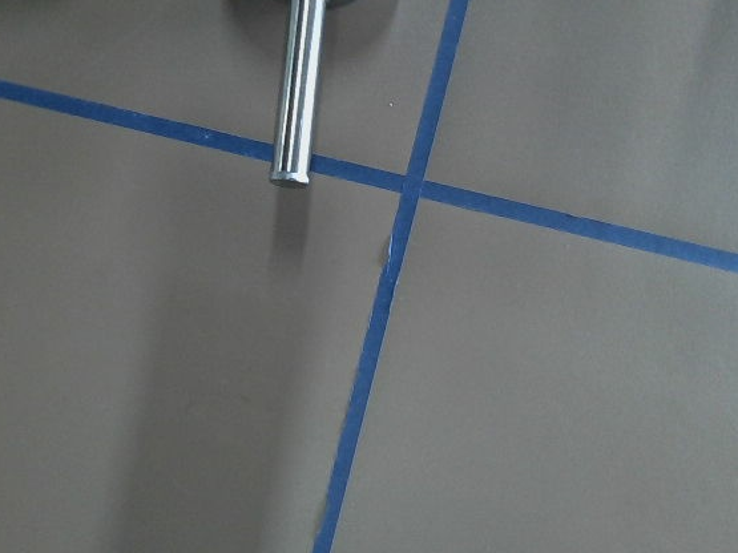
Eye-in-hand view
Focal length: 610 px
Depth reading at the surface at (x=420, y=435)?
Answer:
0.345 m
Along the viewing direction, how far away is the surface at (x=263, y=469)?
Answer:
0.348 m
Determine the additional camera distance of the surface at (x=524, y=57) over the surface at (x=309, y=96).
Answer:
0.048 m
